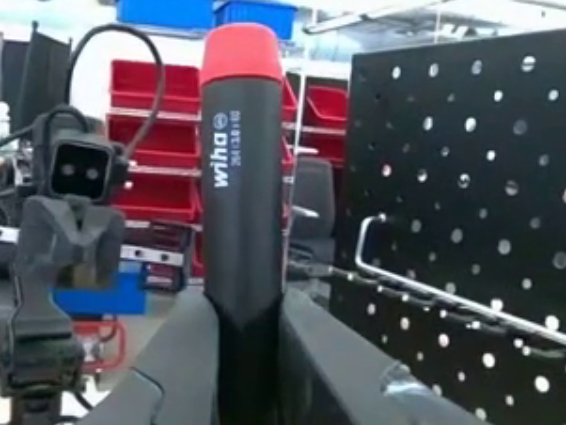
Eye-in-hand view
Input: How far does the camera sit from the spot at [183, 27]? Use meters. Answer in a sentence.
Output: Seen from the camera, the spot at [183, 27] lies at a depth of 3.338 meters.
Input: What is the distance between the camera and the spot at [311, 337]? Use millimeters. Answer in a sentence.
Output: The spot at [311, 337] appears at a camera distance of 88 millimeters.
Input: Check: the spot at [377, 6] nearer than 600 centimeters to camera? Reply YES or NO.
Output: YES
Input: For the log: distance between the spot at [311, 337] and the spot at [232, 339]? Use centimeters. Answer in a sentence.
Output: As the crow flies, the spot at [311, 337] to the spot at [232, 339] is 1.6 centimeters.
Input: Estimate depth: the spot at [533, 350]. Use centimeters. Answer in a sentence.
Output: The distance from the camera to the spot at [533, 350] is 26.2 centimeters.
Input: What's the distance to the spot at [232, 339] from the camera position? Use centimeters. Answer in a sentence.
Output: From where the picture was taken, the spot at [232, 339] is about 9.8 centimeters away.
